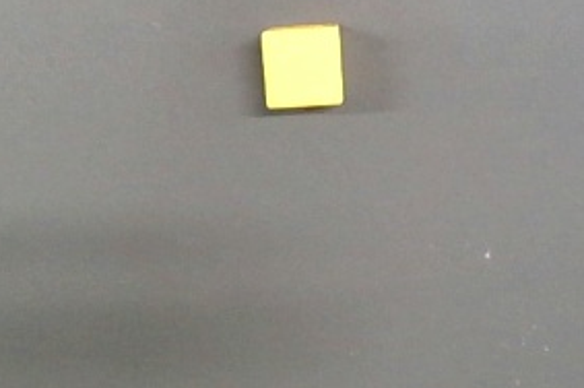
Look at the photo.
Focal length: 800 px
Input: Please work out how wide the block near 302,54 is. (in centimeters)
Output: Approx. 5.0cm
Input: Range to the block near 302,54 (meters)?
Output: Approx. 0.508m
